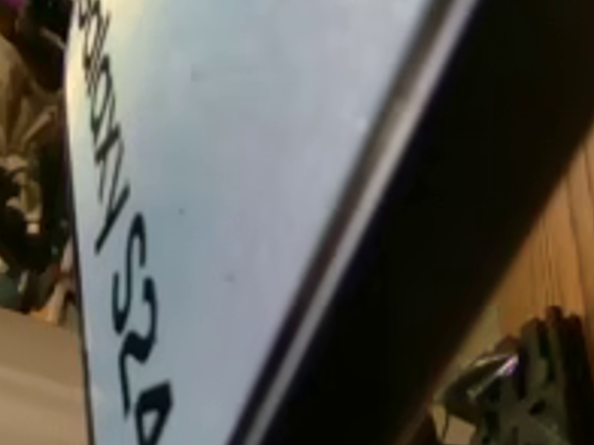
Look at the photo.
Input: Could you estimate how far the point at (43, 361) is from the camera in metres? Just the number.
Output: 0.335
Input: Could you estimate how far the point at (592, 422) is from the camera in metres? Just the number.
Output: 0.487
Input: Could you estimate how far the point at (477, 437) is from the camera in metres? Just the number.
Output: 0.539
Input: Could you estimate how far the point at (19, 273) is from the camera in metres? Just the number.
Output: 1.936
Input: Could you estimate how far the point at (310, 419) is from the camera in metres? Just the number.
Output: 0.051
Input: How far off is the point at (477, 437) from the point at (592, 422) in metres? Just the number.
Output: 0.072
